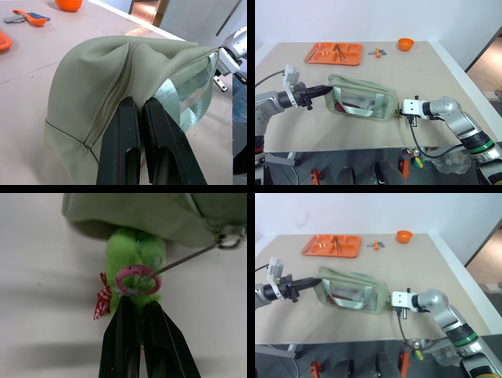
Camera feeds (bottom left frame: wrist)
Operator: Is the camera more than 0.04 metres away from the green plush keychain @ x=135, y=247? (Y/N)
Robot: Y
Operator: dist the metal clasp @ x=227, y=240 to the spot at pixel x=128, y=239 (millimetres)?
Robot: Approximately 48 millimetres
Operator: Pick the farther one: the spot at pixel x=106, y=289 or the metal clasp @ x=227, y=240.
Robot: The spot at pixel x=106, y=289
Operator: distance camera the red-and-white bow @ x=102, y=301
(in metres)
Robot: Approximately 0.101 metres
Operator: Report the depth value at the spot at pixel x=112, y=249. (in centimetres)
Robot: Approximately 8.7 centimetres
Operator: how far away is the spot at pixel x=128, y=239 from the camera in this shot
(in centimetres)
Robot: Approximately 8.6 centimetres
